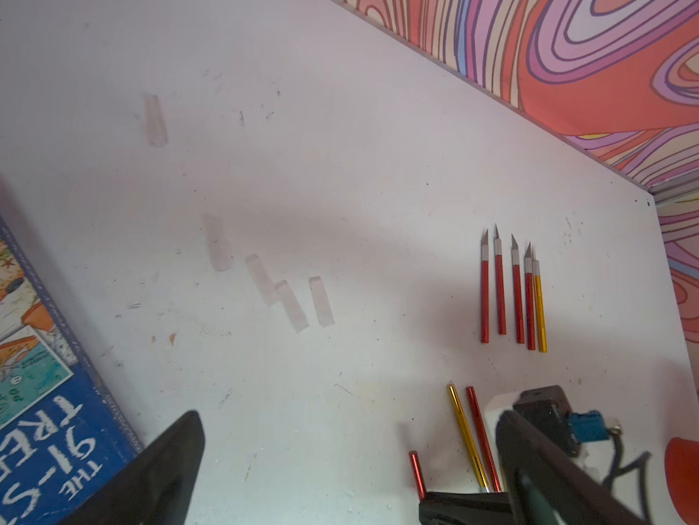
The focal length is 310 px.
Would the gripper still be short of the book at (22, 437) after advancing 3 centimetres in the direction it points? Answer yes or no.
yes
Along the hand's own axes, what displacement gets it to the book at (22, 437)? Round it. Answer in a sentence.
Move 18 centimetres to the left, 7 centimetres down and 5 centimetres forward.
